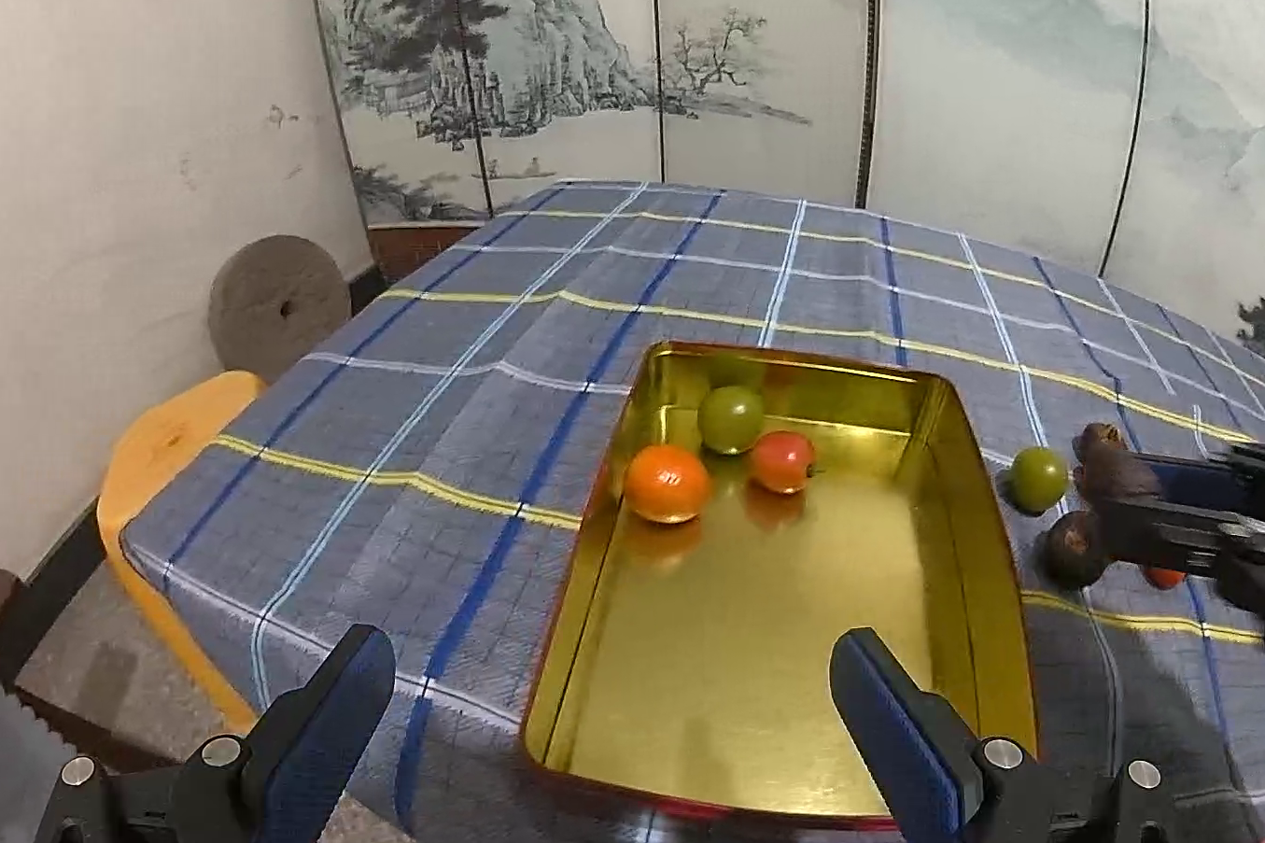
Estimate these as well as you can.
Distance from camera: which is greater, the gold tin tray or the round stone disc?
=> Looks like the round stone disc.
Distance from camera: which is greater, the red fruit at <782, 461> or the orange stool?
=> Looks like the orange stool.
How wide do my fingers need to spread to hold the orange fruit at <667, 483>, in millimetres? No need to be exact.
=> 41 mm
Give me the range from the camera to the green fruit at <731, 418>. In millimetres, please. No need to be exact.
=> 295 mm, roughly.
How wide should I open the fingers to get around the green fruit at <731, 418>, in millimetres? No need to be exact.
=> Looks like 36 mm.
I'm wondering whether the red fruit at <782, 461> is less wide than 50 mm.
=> yes
